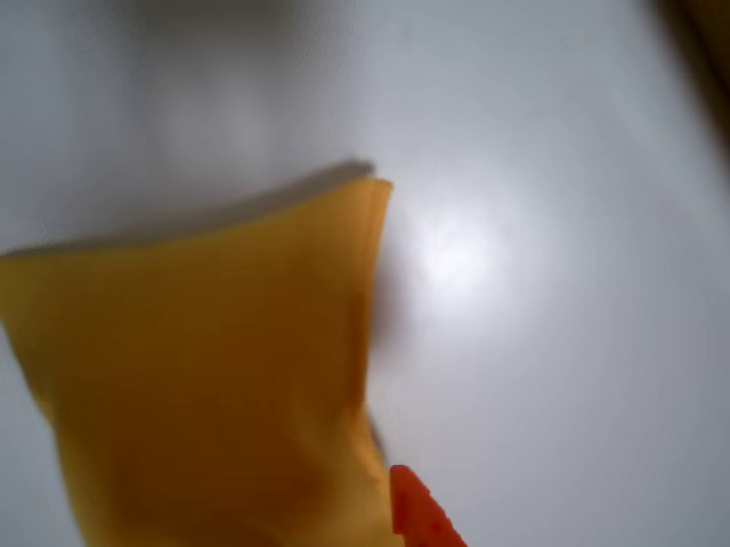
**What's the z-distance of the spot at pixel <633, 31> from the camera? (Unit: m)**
About 0.108 m from the camera.

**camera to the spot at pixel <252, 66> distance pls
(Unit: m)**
0.112 m from the camera.

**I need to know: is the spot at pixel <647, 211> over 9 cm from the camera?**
yes

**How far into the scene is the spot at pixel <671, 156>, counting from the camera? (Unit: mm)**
Depth: 122 mm.

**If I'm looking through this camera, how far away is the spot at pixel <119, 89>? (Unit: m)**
The spot at pixel <119, 89> sits about 0.114 m away.

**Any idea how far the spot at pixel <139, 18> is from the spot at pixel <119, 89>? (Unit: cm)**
Roughly 2.0 cm.

